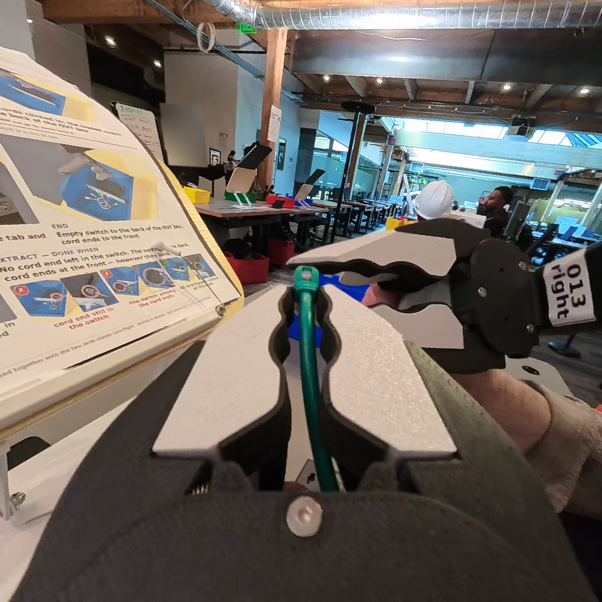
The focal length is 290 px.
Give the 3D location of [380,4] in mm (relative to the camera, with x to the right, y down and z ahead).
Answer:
(820, -3011, 3124)

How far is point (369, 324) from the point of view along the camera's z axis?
0.329 feet

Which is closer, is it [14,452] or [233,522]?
[233,522]

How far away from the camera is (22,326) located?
19.1cm

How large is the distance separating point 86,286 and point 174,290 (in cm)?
7.0

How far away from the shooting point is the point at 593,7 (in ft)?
8.325

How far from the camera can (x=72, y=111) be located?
314mm

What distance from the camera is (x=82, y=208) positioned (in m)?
0.262

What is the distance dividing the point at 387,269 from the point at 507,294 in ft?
0.262

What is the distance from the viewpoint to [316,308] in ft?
0.433

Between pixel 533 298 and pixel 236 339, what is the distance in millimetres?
191

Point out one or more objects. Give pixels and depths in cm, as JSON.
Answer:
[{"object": "wooden stand", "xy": [230, 292], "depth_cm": 34.2}]

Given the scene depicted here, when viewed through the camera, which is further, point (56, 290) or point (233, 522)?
point (56, 290)

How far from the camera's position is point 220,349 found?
0.090 meters

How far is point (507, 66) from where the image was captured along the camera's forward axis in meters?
3.313

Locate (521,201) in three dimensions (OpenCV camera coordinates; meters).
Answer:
(1.865, -0.828, 2.475)

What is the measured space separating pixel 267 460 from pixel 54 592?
4.2cm
